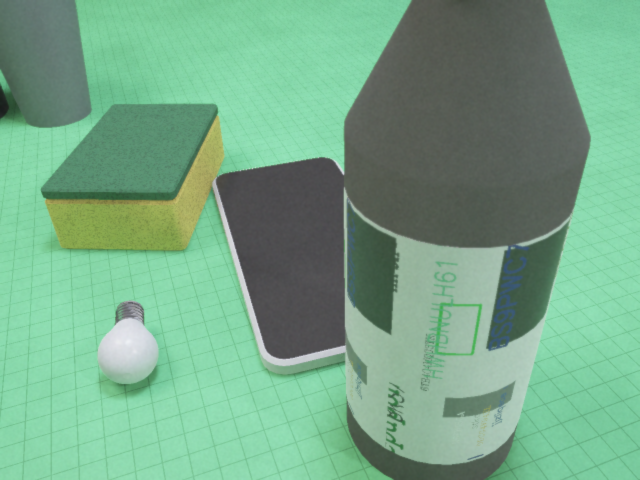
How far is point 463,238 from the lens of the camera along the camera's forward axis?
0.135 m

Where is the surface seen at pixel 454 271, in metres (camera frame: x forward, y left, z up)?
(0.141, -0.032, -0.007)

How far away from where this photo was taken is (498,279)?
142 millimetres

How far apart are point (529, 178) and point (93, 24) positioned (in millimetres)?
632

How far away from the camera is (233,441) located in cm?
21.3

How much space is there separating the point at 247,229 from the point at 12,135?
0.229 m

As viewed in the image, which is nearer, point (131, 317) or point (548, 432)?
point (548, 432)

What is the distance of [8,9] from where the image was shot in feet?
1.230

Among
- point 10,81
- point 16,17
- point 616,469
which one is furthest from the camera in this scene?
point 10,81

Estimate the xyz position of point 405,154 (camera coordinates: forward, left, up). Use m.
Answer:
(0.131, -0.019, 0.019)

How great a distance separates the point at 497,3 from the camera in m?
0.121

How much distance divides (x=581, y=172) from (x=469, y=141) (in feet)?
0.109

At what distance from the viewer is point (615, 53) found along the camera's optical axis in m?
0.519

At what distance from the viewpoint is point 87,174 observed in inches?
11.75

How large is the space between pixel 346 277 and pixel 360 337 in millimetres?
18

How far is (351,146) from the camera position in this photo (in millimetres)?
144

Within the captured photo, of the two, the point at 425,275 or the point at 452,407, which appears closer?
the point at 425,275
